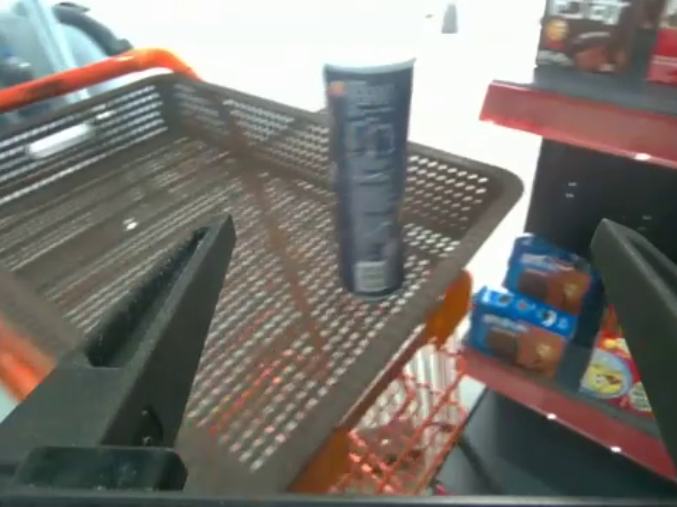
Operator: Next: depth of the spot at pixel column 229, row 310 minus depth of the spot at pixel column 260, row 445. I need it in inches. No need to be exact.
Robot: 4
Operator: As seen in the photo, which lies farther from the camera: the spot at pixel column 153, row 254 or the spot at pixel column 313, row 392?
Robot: spot at pixel column 153, row 254
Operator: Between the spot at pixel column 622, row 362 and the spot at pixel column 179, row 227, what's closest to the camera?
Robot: spot at pixel column 179, row 227
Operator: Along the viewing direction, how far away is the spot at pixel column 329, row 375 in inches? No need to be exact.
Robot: 14
